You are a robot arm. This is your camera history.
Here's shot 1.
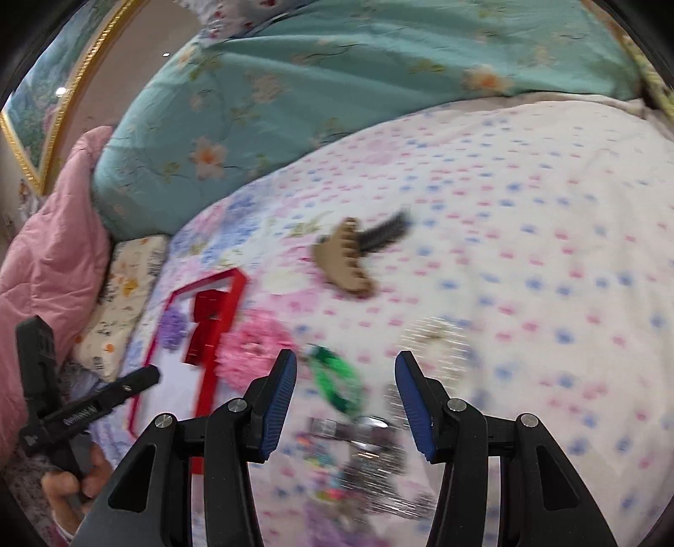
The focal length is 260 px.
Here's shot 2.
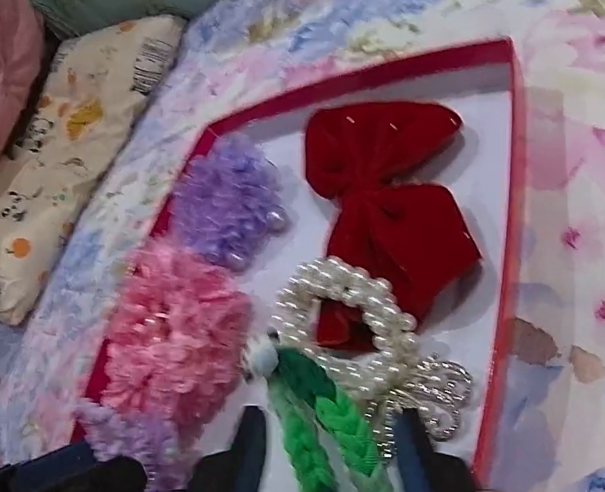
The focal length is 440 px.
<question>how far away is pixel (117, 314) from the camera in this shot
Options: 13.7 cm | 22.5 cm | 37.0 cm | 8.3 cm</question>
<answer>22.5 cm</answer>
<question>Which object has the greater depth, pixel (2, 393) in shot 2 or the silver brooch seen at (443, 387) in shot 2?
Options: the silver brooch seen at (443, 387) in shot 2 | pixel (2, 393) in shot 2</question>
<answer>pixel (2, 393) in shot 2</answer>
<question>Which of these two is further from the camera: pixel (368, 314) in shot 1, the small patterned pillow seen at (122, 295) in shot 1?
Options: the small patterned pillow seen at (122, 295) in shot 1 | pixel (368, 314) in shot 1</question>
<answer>the small patterned pillow seen at (122, 295) in shot 1</answer>
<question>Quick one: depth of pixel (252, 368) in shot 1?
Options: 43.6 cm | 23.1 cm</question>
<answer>23.1 cm</answer>
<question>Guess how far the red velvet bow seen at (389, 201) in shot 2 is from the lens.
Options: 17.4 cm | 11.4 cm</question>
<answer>17.4 cm</answer>
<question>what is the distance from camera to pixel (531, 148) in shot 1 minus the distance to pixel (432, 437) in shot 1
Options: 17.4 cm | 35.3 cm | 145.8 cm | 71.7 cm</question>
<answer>17.4 cm</answer>
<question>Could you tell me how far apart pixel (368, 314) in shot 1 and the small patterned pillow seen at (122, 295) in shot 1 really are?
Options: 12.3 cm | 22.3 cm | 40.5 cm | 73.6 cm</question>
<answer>73.6 cm</answer>
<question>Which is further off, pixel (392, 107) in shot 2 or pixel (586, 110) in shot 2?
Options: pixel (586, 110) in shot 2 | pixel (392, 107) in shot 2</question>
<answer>pixel (392, 107) in shot 2</answer>
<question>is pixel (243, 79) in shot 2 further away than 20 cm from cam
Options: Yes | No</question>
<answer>Yes</answer>
